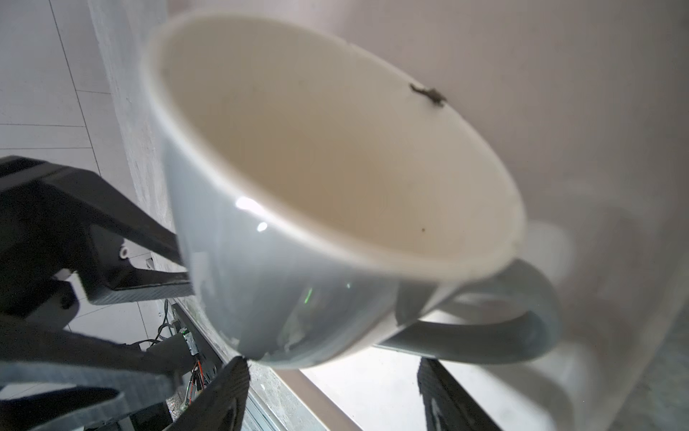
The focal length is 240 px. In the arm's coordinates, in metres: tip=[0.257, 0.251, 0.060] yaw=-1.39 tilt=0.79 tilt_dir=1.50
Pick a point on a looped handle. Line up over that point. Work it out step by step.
Looped handle: at (504, 329)
Spot straight below the gripper: (385, 320)
Error right in the picture ≈ 0.048 m
Error up in the picture ≈ 0.022 m, ignoring height (the point only appears below the landing spot because of the viewpoint)
Picture right, in the arm's axes = (cos(yaw), sin(yaw)) = (cos(-1.39), sin(-1.39)) = (0.180, -0.984)
Picture up, in the arm's axes = (-sin(yaw), cos(yaw)) = (0.984, 0.180)
Move = error right × picture right + error up × picture up = 0.048 × (0.180, -0.984) + 0.022 × (0.984, 0.180) = (0.030, -0.043) m
Goal = tip + move = (0.257, 0.251) + (0.030, -0.043) = (0.287, 0.208) m
Distance to move = √(0.030² + (-0.043)²) = 0.052 m
Lined up already (within 0.02 m)? 0.052 ≥ 0.02, so no
